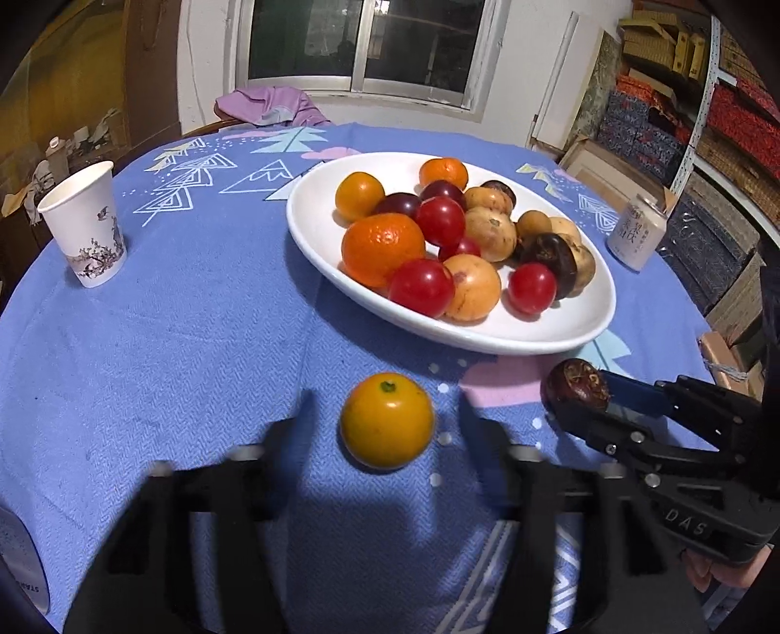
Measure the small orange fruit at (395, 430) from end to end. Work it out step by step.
Physical size ≈ 3.4 cm
Endpoints: (353, 388), (420, 455)
Apparent size = √((420 − 353)² + (455 − 388)²) = 95 px
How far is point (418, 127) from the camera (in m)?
1.149
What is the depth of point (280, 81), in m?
0.969
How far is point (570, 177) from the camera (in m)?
0.486
